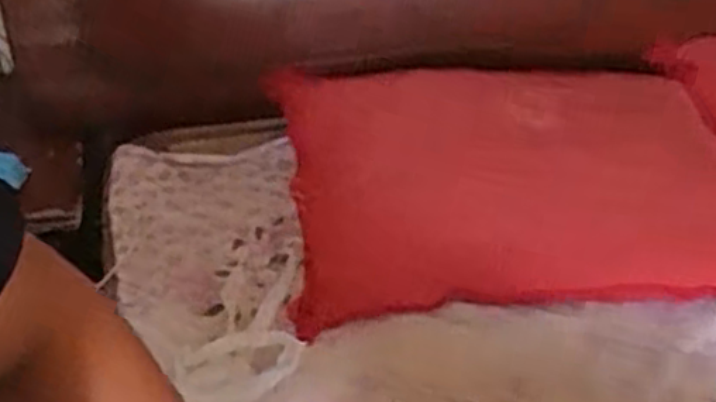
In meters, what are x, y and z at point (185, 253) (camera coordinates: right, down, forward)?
(-0.233, 0.070, 1.234)

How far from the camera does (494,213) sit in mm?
1253

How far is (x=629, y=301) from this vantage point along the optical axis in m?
1.171

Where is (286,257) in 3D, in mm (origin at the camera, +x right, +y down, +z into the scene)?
(-95, 75, 1218)

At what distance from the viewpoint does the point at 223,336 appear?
107.3cm

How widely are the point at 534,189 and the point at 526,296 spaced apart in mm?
150

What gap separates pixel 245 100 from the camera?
1491 mm

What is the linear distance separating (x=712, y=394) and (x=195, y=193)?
2.375 feet

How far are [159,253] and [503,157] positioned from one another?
0.482m

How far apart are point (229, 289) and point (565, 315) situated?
16.89 inches

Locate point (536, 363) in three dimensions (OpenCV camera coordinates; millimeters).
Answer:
(216, 197, 1118)

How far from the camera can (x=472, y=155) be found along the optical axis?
125.4 cm

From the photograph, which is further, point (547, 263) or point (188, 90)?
point (188, 90)

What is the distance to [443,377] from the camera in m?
1.099

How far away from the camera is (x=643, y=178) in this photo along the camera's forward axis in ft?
4.187

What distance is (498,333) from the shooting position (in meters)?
1.139

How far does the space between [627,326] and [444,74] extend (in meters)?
0.416

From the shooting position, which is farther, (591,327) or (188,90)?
(188,90)

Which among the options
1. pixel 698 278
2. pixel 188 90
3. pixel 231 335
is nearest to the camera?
pixel 231 335

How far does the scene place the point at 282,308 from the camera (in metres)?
1.148

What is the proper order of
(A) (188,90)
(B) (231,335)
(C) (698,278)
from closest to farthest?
(B) (231,335) → (C) (698,278) → (A) (188,90)

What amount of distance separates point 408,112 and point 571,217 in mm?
266

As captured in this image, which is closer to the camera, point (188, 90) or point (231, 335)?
point (231, 335)
